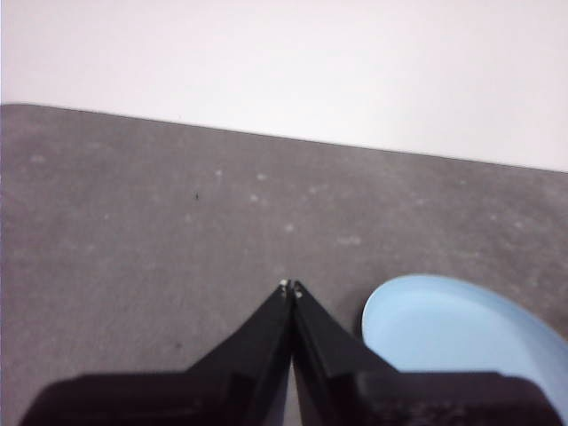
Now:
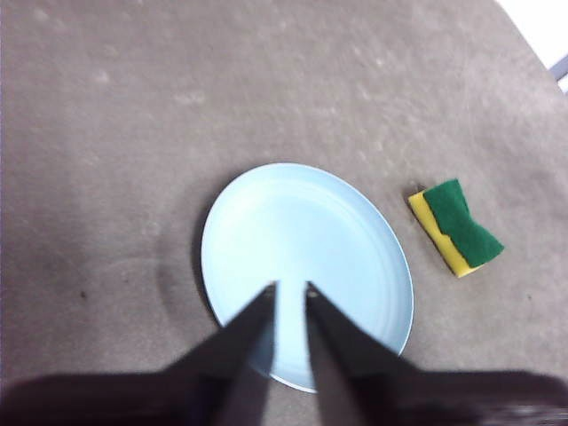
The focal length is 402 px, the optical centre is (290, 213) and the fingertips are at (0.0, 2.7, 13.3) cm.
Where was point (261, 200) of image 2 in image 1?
[412, 306]
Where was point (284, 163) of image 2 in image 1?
[431, 275]
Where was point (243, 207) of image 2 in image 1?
[396, 308]
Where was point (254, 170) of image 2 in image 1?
[403, 278]
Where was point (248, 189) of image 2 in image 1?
[399, 296]
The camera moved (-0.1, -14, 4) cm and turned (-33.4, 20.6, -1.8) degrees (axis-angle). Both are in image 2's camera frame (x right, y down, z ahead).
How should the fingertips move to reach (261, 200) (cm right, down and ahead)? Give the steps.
Match in image 1: (412, 306)
Lens distortion: small
With the camera's turn undone = (412, 306) rotated by (33.4, -20.6, 1.8) degrees = (262, 64)
Parallax in y = 64 - 200 = -136 px
Pixels from centre = 64 - 213 = -149 px
Depth = (focal length * move down - pixels from centre * move ahead) / parallax = (402 * (-14) - (-149) * 4) / (-136) = (-5628 - (-596)) / (-136) = -5032 / (-136) = 37.0 cm
Right of the camera = (x - centre x) * depth / focal length = (261 - 290) * 37.0 / 402 = -2.7 cm
Down from the camera = (y - centre y) * depth / focal length = (200 - 213) * 37.0 / 402 = -1.2 cm
From the fingertips = (right, down, depth) - fingertips = (-2.7, -1.2, 37.0) - (0.0, 2.7, 13.3) = (-2.7, -3.9, 23.7) cm
Between the fingers? no
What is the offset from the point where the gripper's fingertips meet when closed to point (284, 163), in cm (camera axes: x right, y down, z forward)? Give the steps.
Match in image 1: (431, 275)
Lens distortion: small
With the camera's turn undone = (431, 275) rotated by (33.4, -20.6, 1.8) degrees = (284, 32)
Parallax in y = 32 - 163 = -131 px
Pixels from centre = 32 - 213 = -181 px
Depth = (focal length * move down - pixels from centre * move ahead) / parallax = (402 * (-14) - (-181) * 4) / (-131) = (-5628 - (-724)) / (-131) = -4904 / (-131) = 37.4 cm
Right of the camera = (x - centre x) * depth / focal length = (284 - 290) * 37.4 / 402 = -0.6 cm
Down from the camera = (y - centre y) * depth / focal length = (163 - 213) * 37.4 / 402 = -4.7 cm
From the fingertips = (right, down, depth) - fingertips = (-0.6, -4.7, 37.4) - (0.0, 2.7, 13.3) = (-0.6, -7.4, 24.1) cm
Between the fingers? no
